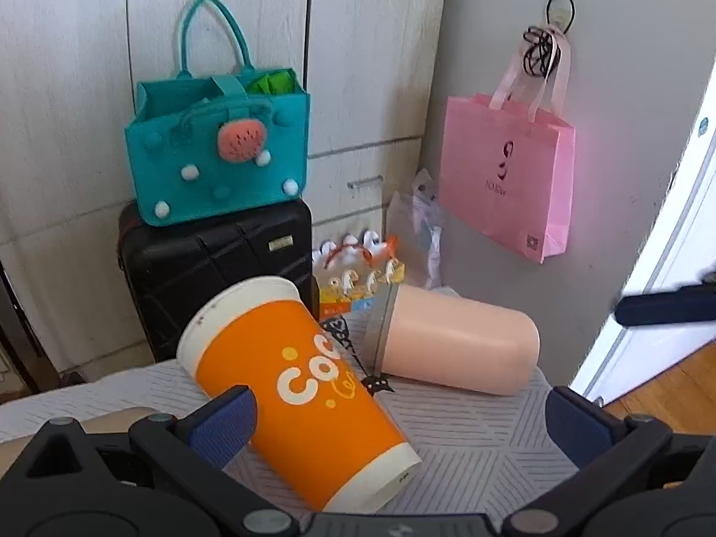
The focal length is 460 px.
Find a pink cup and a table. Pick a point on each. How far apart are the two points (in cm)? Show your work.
Pink cup: pixel (453, 344), depth ≈ 28.9 cm
Table: pixel (470, 444), depth ≈ 28.2 cm
Offset in the image plane ≈ 6.8 cm
Depth offset = 28.9 - 28.2 = 0.7 cm
Distance = √(offset in the image plane² + depth offset²) = √(6.8² + 0.7²) = 6.8 cm
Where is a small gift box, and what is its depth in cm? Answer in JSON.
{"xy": [358, 276], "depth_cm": 117.0}
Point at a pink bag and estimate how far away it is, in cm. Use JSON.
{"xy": [507, 175], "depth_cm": 84.0}
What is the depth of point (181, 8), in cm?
61.9
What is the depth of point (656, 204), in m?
0.654
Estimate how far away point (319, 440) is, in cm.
20.7
